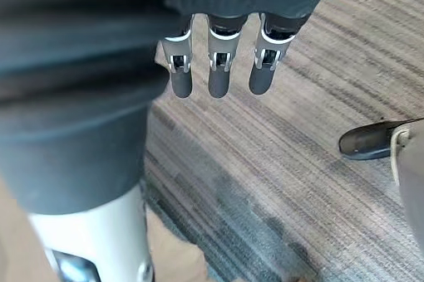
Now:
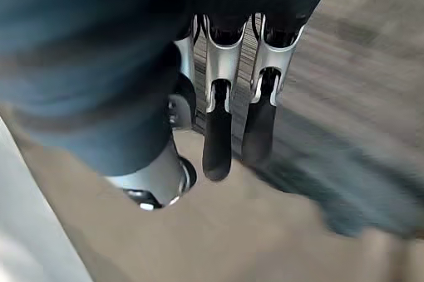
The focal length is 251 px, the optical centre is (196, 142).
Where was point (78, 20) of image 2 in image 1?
on the gripper
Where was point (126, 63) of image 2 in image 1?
on the gripper
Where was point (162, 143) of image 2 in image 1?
on the gripper
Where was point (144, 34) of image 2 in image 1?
on the gripper
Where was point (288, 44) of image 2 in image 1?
on the gripper
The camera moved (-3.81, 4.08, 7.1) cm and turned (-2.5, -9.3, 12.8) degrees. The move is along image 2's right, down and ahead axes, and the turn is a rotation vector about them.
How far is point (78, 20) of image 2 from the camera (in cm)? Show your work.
In image 1: it moves with the camera, so can't triangulate
Depth by eye ≈ 4.5 cm
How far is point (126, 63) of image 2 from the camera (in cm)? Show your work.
In image 1: it moves with the camera, so can't triangulate
Depth by eye ≈ 5.5 cm
